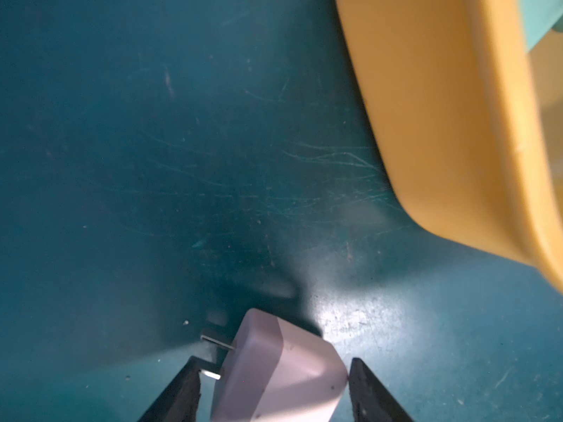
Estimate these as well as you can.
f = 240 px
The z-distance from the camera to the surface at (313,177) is 10.6 centimetres.
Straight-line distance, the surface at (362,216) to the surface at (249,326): 6.8 centimetres.
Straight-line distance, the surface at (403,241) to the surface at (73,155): 14.6 centimetres.
